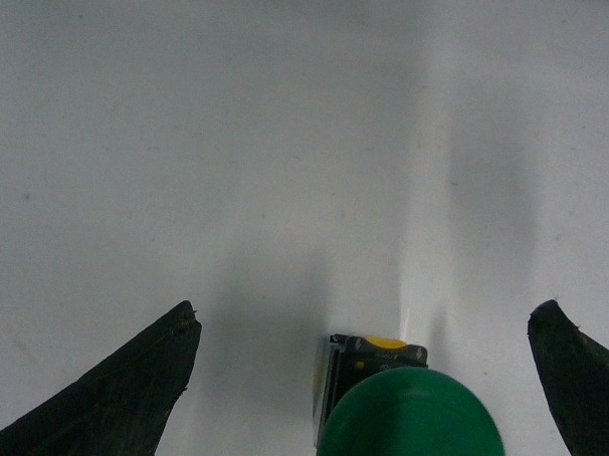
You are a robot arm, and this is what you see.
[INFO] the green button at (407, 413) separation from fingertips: 3.0 centimeters
